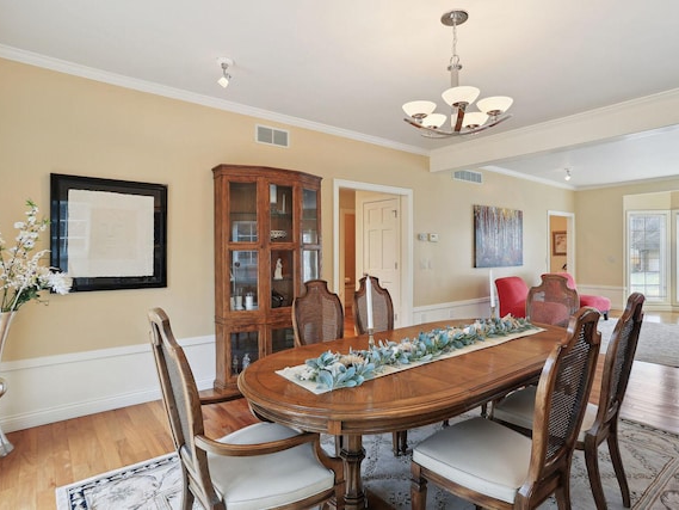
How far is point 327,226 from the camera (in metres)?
4.53

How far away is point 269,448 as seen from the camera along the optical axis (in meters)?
1.41

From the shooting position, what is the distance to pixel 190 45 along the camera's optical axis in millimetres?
2772

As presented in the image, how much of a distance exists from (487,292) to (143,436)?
5.30 meters

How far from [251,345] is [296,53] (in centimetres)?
255

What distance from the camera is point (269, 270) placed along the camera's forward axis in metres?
3.66

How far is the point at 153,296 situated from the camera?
347 cm

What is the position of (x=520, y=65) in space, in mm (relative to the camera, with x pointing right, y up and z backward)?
(1411, 1472, -2954)

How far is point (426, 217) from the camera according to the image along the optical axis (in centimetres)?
554

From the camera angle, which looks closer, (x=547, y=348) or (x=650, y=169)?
(x=547, y=348)

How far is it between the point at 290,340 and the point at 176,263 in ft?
4.28

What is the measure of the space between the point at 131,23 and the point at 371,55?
159 centimetres

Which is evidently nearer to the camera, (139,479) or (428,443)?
(428,443)

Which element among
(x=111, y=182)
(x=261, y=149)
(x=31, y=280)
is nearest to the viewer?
(x=31, y=280)

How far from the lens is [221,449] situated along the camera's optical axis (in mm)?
1368

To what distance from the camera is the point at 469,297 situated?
6.12 metres

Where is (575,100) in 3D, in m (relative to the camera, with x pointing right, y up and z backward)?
(2.26, 1.47, -3.61)

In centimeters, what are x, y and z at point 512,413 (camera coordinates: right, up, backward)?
(96, -88, -210)

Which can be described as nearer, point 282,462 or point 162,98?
point 282,462

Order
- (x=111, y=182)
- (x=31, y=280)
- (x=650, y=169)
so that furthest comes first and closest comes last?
(x=650, y=169), (x=111, y=182), (x=31, y=280)

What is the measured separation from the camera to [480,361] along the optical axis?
1.98m

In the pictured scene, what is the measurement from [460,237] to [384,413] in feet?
16.3

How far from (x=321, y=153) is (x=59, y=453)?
11.5ft
